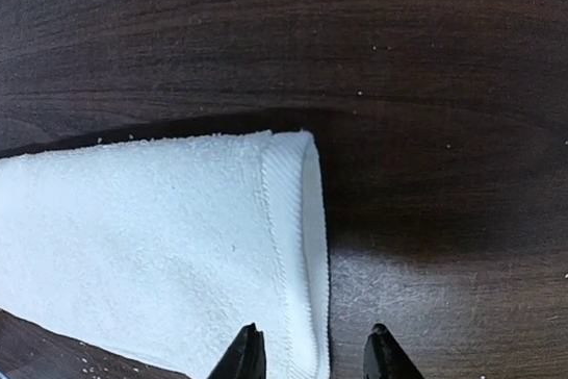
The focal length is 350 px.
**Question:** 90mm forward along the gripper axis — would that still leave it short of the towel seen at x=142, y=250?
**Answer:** no

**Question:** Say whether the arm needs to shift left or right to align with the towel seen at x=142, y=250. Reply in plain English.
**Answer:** The answer is left.

